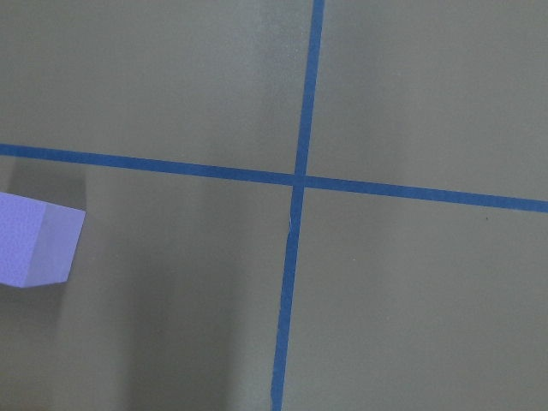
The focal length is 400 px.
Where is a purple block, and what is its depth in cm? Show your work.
Position in the image: (34, 248)
Endpoints: (23, 287), (43, 201)
Size in pixels = sqrt((43 - 23)^2 + (287 - 201)^2) = 88 px
True size ≈ 6.1 cm
Depth = focal length * true size / size in pixels = 400 * 6.1 / 88 = 27.7 cm
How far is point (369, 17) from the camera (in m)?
0.35
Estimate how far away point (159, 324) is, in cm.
33.0
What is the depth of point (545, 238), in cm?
33.9
